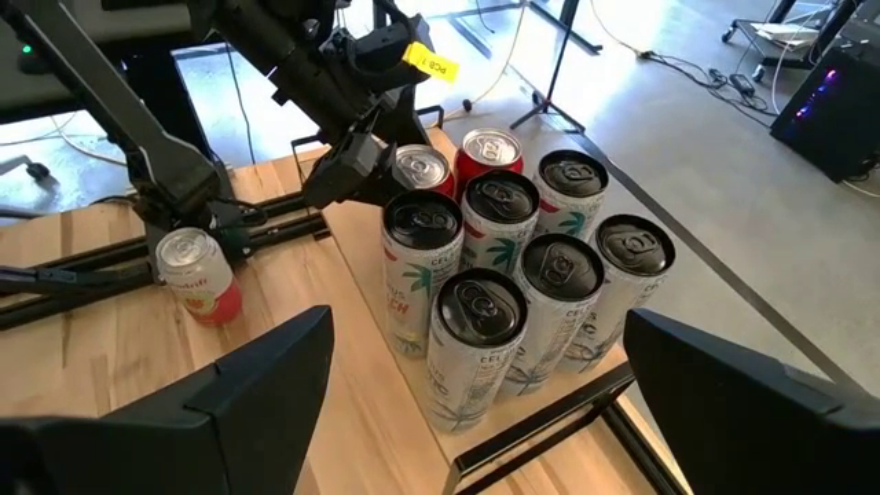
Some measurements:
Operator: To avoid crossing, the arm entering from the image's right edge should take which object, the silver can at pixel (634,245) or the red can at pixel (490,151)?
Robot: the silver can
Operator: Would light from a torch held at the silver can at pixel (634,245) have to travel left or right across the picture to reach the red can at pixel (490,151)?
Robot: left
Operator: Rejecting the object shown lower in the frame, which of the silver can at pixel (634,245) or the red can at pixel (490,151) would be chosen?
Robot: the red can
